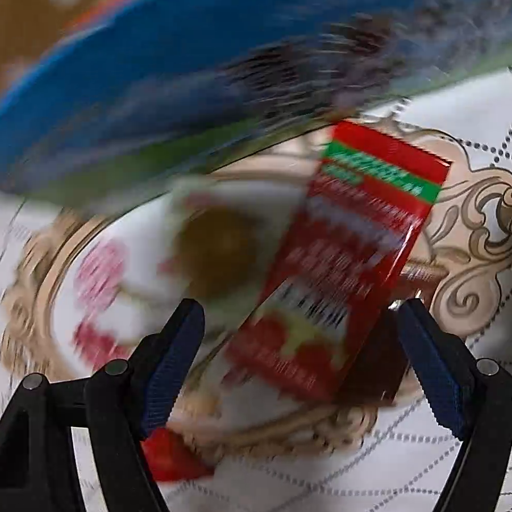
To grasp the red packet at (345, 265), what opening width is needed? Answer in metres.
The red packet at (345, 265): about 0.055 metres.
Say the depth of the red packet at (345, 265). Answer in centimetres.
Roughly 14.1 centimetres.
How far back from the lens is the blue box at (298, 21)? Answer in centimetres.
6.5 centimetres.
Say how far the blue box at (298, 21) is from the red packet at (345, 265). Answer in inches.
Roughly 4.1 inches in a straight line.
